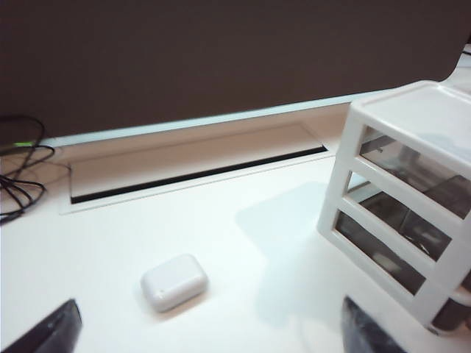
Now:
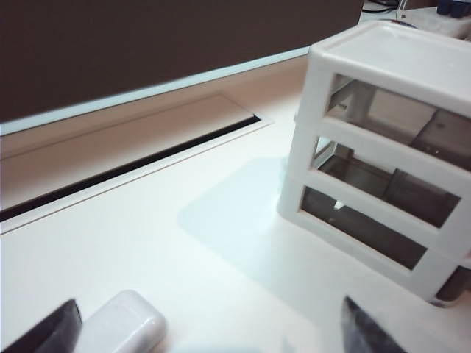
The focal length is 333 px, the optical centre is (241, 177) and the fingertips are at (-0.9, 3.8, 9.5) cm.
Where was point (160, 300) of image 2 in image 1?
[208, 268]
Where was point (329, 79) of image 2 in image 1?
[360, 128]
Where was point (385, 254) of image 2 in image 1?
[396, 279]
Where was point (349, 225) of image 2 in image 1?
[369, 248]
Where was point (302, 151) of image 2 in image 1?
[339, 180]
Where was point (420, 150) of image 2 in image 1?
[425, 195]
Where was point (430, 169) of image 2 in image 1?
[430, 211]
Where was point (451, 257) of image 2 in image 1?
[443, 288]
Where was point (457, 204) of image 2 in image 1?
[448, 244]
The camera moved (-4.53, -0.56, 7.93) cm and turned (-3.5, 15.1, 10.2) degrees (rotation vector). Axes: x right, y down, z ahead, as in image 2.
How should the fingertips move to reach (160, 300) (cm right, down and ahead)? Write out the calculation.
Same point in image 1: (208, 268)
Lens distortion: small
With the camera's turn undone = (208, 268) rotated by (3.5, -15.1, -10.2) degrees = (133, 264)
Parallax in y = 264 - 300 = -36 px
Pixels from centre = 264 - 177 = 87 px
Depth = (focal length * move down - pixels from centre * move ahead) / parallax = (333 * (-0.56) - 87 * 7.93) / (-36) = (-186.48 - 689.91) / (-36) = -876.39 / (-36) = 24.3 cm
Right of the camera = (x - centre x) * depth / focal length = (160 - 241) * 24.3 / 333 = -5.9 cm
Down from the camera = (y - centre y) * depth / focal length = (300 - 177) * 24.3 / 333 = 9.0 cm
From the fingertips = (right, down, depth) - fingertips = (-5.9, 9.0, 24.3) - (-0.9, 3.8, 9.5) = (-5.0, 5.2, 14.8) cm
Between the fingers? no
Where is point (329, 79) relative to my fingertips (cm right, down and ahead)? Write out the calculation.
Same point in image 1: (360, 128)
Lens distortion: small
With the camera's turn undone = (360, 128) rotated by (3.5, -15.1, -10.2) degrees = (257, 98)
Parallax in x = 257 - 329 = -72 px
Pixels from centre = 257 - 241 = 16 px
Depth = (focal length * move right - pixels from centre * move ahead) / parallax = (333 * (-4.53) - 16 * 7.93) / (-72) = (-1508.49 - 126.88) / (-72) = -1635.37 / (-72) = 22.7 cm
Right of the camera = (x - centre x) * depth / focal length = (329 - 241) * 22.7 / 333 = 6.0 cm
Down from the camera = (y - centre y) * depth / focal length = (79 - 177) * 22.7 / 333 = -6.7 cm
From the fingertips = (right, down, depth) - fingertips = (6.0, -6.7, 22.7) - (-0.9, 3.8, 9.5) = (6.9, -10.5, 13.2) cm
Between the fingers? no
